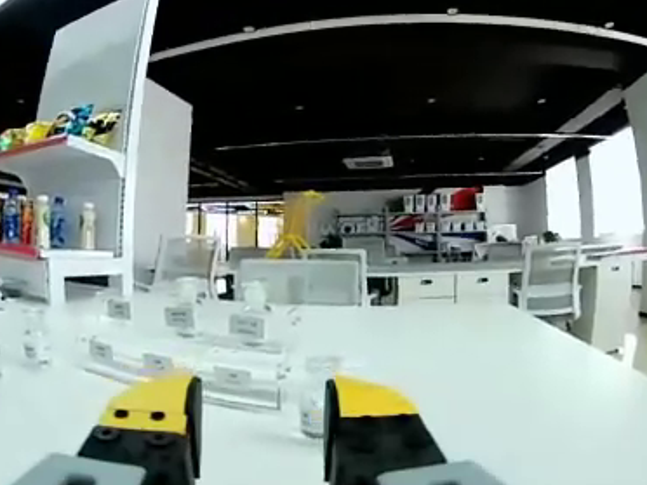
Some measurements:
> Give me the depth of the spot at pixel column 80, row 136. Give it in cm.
I'd estimate 103.9 cm.
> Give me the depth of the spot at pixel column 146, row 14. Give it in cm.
I'd estimate 121.1 cm.
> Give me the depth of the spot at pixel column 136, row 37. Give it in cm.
I'd estimate 120.5 cm.
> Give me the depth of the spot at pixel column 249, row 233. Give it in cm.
I'd estimate 539.5 cm.
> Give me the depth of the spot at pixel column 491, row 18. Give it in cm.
I'd estimate 234.1 cm.
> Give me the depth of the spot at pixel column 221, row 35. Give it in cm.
I'd estimate 279.3 cm.
